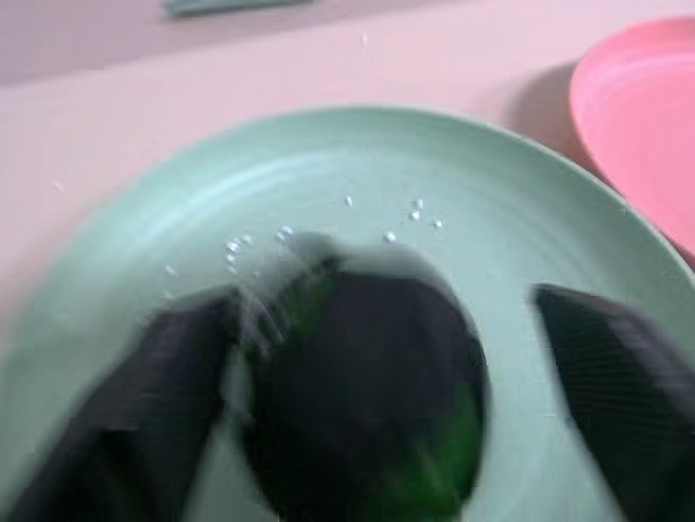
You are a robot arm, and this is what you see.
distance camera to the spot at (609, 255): 0.140 m
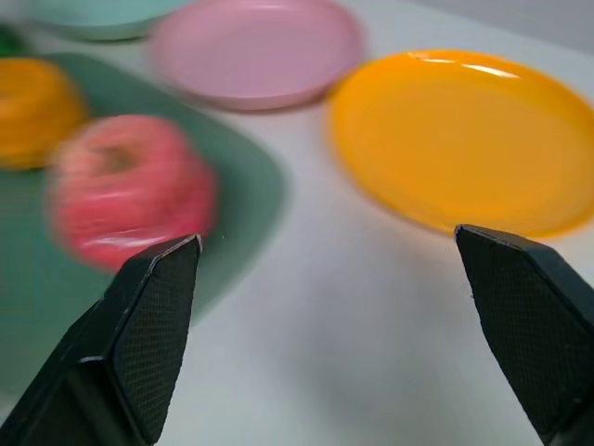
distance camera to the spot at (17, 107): 0.217 m
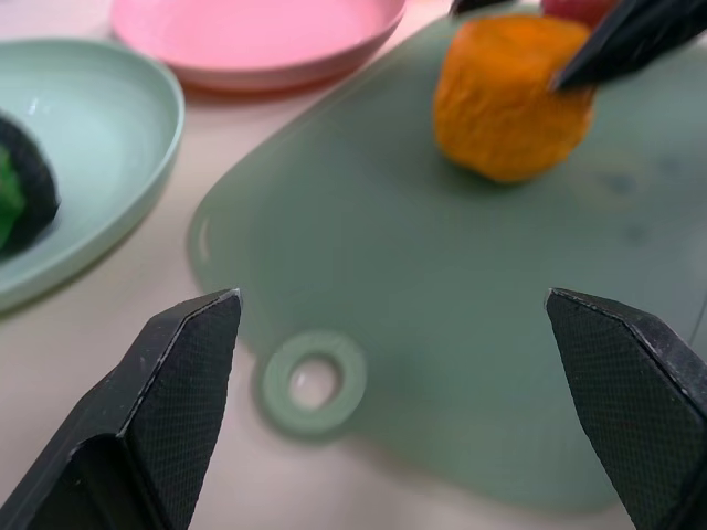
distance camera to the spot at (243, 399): 0.145 m
